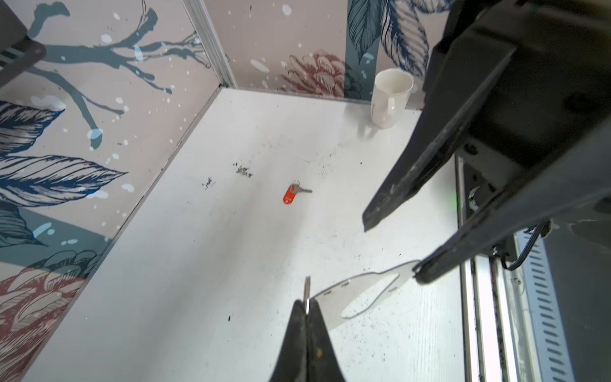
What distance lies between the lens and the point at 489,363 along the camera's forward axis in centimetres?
32.2

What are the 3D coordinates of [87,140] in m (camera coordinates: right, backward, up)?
(-0.455, -0.450, 0.090)

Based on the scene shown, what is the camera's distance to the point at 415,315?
1.181 ft

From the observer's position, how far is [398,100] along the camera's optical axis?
1.580ft

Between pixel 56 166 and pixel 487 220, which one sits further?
pixel 56 166

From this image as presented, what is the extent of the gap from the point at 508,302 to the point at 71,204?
83.4 centimetres

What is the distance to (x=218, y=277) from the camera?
1.401 feet

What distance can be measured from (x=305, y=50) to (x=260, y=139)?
0.27 m

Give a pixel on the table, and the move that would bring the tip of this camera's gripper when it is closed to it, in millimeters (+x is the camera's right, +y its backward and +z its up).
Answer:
(232, 265), offset (-145, -342, -99)

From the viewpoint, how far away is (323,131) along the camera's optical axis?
58.6 centimetres

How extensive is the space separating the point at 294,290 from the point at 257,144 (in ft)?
1.20

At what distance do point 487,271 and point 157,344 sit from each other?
59.7 cm

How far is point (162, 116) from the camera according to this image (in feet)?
1.95

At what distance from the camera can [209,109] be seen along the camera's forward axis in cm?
68.9

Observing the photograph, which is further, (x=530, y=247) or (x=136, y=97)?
(x=136, y=97)

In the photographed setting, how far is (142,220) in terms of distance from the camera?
20.18 inches

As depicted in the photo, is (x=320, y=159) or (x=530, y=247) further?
(x=320, y=159)

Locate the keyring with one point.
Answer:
(290, 195)

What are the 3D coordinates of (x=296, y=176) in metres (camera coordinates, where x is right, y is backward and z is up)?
(-0.019, -0.523, 0.022)
